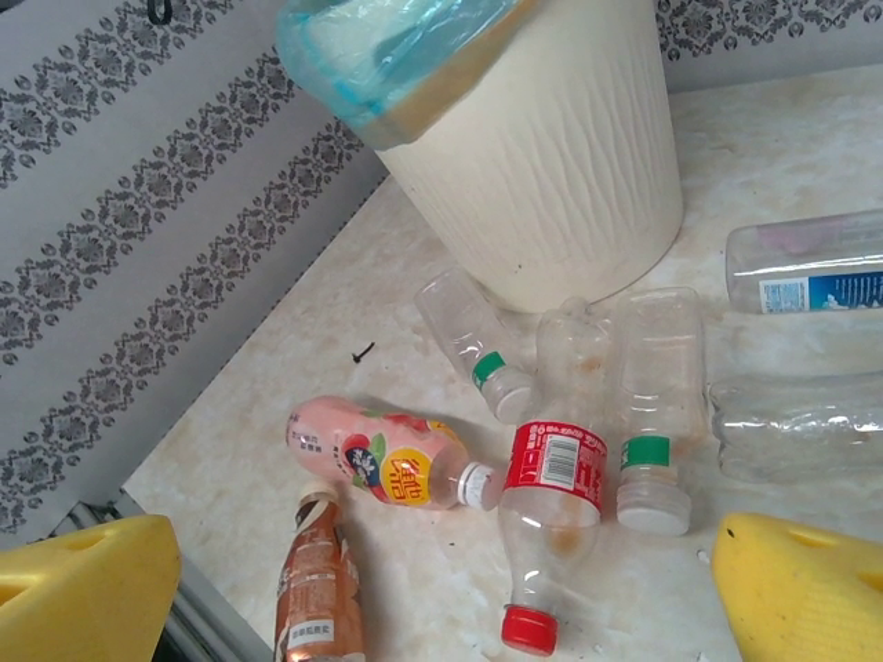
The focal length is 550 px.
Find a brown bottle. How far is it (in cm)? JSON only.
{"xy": [318, 593], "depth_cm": 35.4}
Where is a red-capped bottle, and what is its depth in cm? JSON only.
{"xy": [552, 504], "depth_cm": 32.0}
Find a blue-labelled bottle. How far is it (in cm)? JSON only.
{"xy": [814, 269], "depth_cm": 34.7}
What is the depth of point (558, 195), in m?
0.393
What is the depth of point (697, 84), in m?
0.622
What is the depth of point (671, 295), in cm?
43.2
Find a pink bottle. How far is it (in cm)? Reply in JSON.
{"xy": [373, 462], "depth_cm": 40.4}
